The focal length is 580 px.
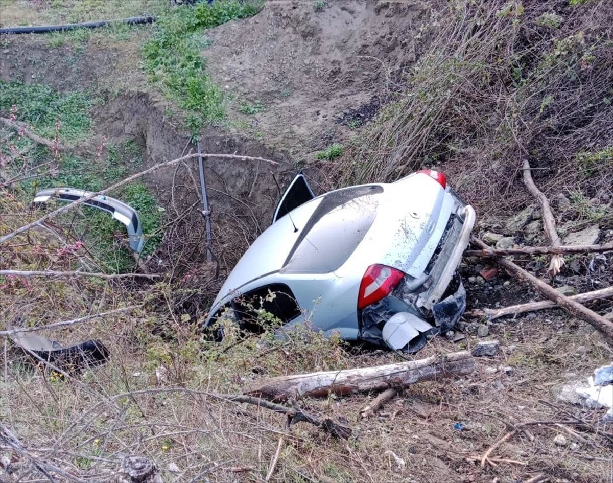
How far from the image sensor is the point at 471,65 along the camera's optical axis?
672cm

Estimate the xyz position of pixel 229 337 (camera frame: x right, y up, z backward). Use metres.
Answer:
(-0.56, -0.69, -4.17)

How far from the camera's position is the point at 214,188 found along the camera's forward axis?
8.35 m

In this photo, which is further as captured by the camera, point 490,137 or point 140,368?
point 490,137

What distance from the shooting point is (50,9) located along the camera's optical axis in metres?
10.9

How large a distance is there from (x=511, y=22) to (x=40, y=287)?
5.90 meters

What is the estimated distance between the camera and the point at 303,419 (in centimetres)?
328

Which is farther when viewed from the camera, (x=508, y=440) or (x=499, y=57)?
(x=499, y=57)

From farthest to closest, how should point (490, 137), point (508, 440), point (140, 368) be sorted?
point (490, 137) > point (140, 368) > point (508, 440)

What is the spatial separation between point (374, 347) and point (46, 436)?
2399mm

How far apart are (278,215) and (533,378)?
3.09 meters

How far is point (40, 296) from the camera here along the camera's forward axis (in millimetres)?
5156

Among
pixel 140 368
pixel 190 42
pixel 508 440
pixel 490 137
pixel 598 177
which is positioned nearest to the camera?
pixel 508 440

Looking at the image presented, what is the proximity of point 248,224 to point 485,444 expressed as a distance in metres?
5.36

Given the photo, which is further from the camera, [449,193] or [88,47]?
[88,47]

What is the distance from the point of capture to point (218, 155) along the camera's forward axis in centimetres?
334

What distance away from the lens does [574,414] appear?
10.8 feet

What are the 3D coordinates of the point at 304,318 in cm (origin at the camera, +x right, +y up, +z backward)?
(-1, -58, -433)

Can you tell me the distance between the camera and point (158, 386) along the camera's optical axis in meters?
4.01

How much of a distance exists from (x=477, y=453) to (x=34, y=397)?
293 centimetres

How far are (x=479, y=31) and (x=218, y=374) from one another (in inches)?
212

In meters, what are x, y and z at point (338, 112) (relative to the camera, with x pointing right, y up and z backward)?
(0.46, 1.86, -8.30)

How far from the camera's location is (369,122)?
25.8ft
